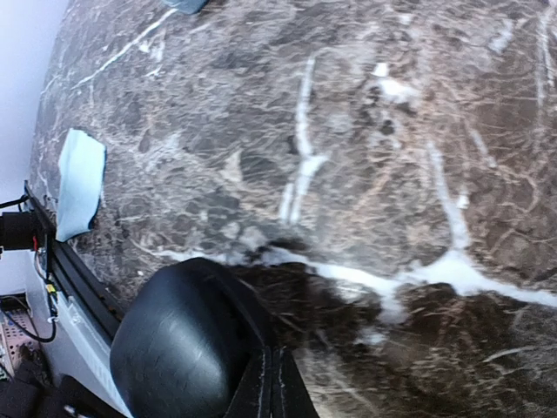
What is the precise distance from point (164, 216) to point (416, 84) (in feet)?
0.49

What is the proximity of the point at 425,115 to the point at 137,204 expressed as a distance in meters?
0.18

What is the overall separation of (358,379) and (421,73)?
0.12 m

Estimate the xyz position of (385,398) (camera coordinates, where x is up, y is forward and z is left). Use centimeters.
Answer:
(-7.4, 9.5, -4.5)

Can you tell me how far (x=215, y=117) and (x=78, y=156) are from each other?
205 mm

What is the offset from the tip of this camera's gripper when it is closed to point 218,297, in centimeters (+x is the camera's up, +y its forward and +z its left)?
(2.2, 0.6, 1.8)

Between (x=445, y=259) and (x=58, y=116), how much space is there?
45.8cm

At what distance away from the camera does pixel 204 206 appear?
150 mm

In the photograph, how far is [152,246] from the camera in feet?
0.59

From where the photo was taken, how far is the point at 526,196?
70 mm

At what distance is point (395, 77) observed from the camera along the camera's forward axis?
95mm

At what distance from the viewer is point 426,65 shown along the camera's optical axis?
8.8cm

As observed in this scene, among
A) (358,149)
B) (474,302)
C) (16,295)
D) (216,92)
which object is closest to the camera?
(474,302)

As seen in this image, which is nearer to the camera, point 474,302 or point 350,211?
point 474,302

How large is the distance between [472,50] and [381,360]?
11.8cm

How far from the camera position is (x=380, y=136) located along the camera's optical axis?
9.9 cm

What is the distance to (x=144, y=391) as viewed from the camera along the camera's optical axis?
10.0cm

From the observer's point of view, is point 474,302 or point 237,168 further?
point 237,168

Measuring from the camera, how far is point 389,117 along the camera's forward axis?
0.318ft

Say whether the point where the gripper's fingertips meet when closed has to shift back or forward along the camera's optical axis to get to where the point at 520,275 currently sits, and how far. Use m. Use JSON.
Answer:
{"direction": "back", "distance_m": 0.023}

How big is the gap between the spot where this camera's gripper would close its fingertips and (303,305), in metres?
0.03

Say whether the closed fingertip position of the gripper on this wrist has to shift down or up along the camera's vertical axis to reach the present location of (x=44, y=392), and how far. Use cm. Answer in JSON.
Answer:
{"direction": "down", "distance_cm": 5.8}

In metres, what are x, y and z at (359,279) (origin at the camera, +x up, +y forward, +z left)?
(-0.025, 0.104, -0.033)

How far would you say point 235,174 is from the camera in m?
0.14

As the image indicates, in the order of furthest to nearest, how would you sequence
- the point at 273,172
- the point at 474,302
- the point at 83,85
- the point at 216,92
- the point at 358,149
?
the point at 83,85 > the point at 216,92 > the point at 273,172 > the point at 358,149 > the point at 474,302

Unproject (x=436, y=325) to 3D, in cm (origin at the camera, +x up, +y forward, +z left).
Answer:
(-4.0, 8.7, -5.7)
